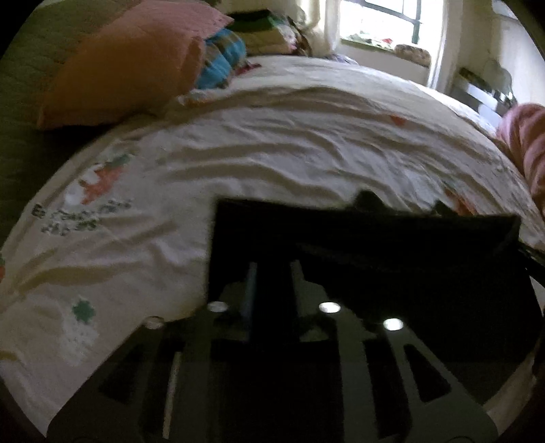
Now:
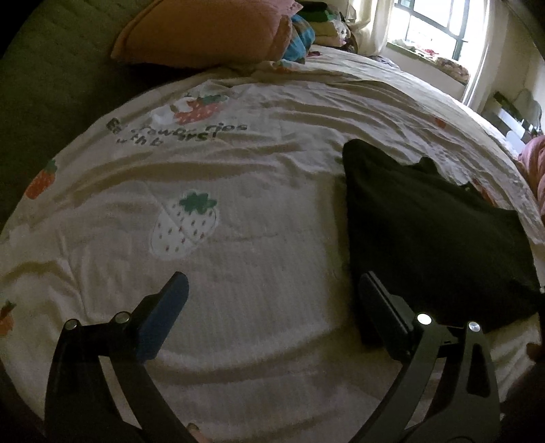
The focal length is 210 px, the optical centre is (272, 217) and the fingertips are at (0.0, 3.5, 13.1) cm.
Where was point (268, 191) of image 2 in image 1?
[132, 297]
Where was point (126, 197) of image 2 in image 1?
[43, 302]
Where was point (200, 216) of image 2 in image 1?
[86, 327]
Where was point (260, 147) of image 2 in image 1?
[133, 235]
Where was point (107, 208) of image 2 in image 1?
[34, 311]
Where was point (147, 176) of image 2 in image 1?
[53, 278]
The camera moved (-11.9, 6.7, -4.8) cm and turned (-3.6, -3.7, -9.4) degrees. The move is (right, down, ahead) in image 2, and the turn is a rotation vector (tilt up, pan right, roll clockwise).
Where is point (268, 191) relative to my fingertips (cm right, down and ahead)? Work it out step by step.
Match in image 1: (132, 297)
Lens distortion: too large to triangulate
Depth ≈ 20.5 cm
Right of the camera = (x - centre x) * depth / focal length = (268 - 272) * 20.5 / 210 = -0.4 cm
Down from the camera = (y - centre y) * depth / focal length = (191 - 217) * 20.5 / 210 = -2.5 cm
Offset = (right, down, depth) - fingertips = (-0.4, -2.5, 20.5) - (0.0, 3.5, 13.1) = (-0.4, -6.0, 7.4) cm
Between the fingers? no
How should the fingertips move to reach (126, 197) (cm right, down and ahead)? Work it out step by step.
Match in image 1: (43, 302)
Lens distortion: too large to triangulate
Depth ≈ 18.4 cm
Right of the camera ≈ -15.5 cm
Down from the camera ≈ -2.1 cm
Offset = (right, down, depth) - fingertips = (-15.5, -2.1, 18.4) - (0.0, 3.5, 13.1) = (-15.5, -5.6, 5.3) cm
Between the fingers? no
